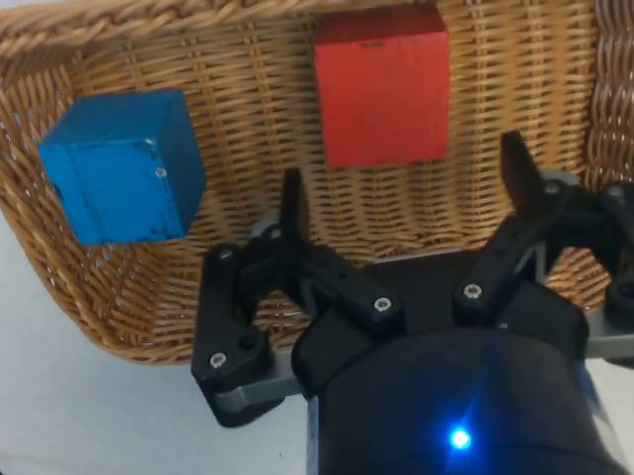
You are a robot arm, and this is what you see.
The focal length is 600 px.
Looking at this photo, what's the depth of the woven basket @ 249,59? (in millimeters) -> 273 millimeters
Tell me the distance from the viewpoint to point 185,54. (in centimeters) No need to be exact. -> 27 centimeters
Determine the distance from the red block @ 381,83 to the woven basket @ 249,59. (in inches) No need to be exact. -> 3 inches
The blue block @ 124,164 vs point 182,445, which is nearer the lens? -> The blue block @ 124,164
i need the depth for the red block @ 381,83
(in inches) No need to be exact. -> 9 inches
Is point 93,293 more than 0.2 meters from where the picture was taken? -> Yes
